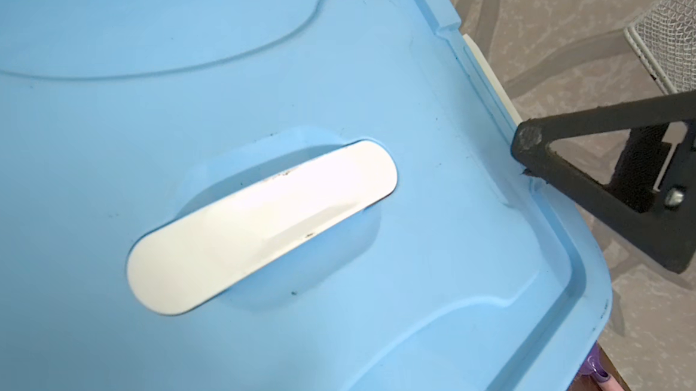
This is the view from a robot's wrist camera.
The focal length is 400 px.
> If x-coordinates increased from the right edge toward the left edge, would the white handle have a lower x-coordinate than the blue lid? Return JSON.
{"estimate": "yes"}
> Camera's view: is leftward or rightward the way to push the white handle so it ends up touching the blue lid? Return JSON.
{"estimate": "leftward"}
